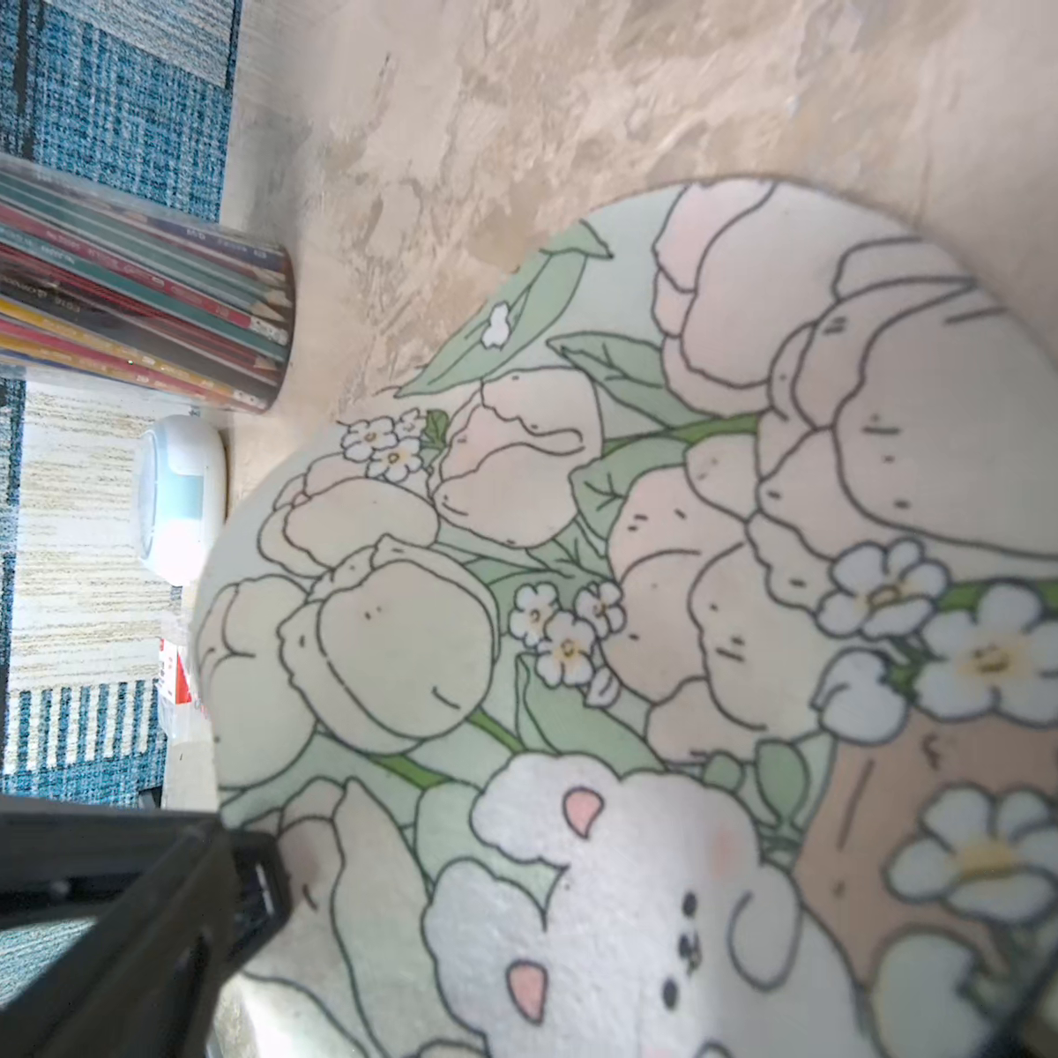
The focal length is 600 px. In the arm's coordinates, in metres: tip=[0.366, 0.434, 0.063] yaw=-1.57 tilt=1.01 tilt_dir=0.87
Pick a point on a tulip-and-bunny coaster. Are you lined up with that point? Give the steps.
Tulip-and-bunny coaster: at (676, 655)
Going straight down, the gripper lands at: (490, 863)
Offset right in the image ≈ 0.019 m
Offset up in the image ≈ 0.031 m
Image right, in the arm's axes = (cos(yaw), sin(yaw)) = (cos(-1.57), sin(-1.57)) = (0.001, -1.000)
Image up, in the arm's axes = (-sin(yaw), cos(yaw)) = (1.000, 0.001)
Move = offset right × image right + offset up × image up = 0.019 × (0.001, -1.000) + 0.031 × (1.000, 0.001) = (0.031, -0.019) m
New position = tip + move = (0.366, 0.434) + (0.031, -0.019) = (0.397, 0.415) m
Length of the move = √(0.031² + (-0.019)²) = 0.036 m
Lined up (within 0.02 m)? 0.036 ≥ 0.02, so no
